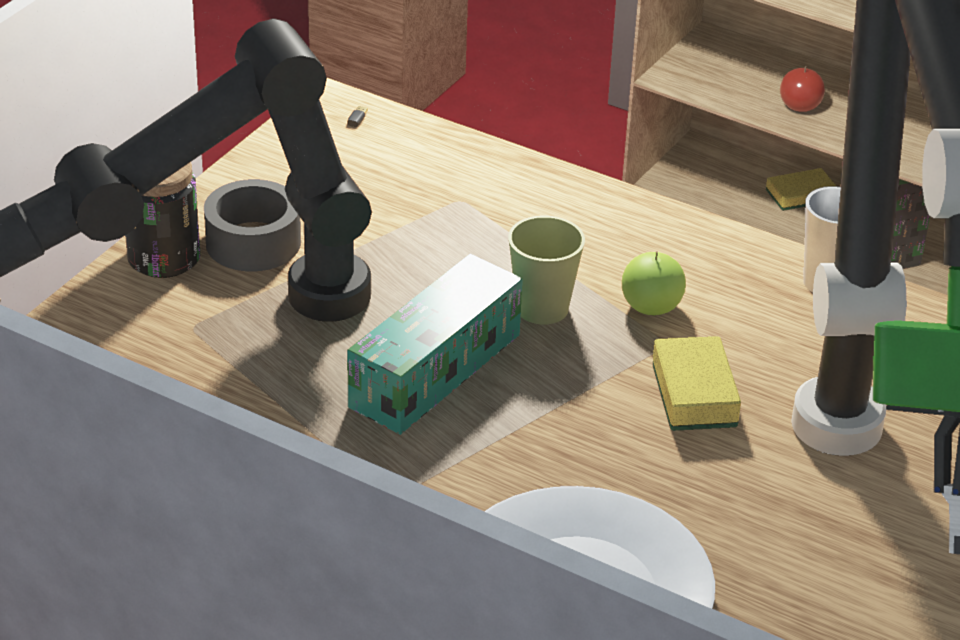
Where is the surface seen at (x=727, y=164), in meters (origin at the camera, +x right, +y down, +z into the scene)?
(0.427, -0.268, 3.698)

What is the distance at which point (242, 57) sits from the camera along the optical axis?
6.678ft

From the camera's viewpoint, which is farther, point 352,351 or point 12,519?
point 352,351

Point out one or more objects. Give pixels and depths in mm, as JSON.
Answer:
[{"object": "cup", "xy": [546, 265], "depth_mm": 2153}, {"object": "plug", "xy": [357, 116], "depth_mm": 2492}]

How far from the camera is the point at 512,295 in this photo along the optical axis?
2149mm

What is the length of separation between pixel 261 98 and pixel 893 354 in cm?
68.0

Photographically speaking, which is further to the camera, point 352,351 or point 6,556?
point 352,351

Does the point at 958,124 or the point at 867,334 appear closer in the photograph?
the point at 958,124

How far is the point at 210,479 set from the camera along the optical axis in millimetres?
1626

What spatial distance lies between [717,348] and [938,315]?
268mm

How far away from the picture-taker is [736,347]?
2194 mm

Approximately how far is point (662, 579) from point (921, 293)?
535 mm

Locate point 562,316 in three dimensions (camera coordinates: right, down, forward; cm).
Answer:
(8.5, -0.4, 221.7)

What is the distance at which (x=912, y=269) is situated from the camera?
136.87 inches

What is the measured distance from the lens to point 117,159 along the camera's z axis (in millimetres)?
2008

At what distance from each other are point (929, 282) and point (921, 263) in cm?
5.1

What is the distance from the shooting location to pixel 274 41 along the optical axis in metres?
2.014

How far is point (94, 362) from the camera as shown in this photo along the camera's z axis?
5.342ft
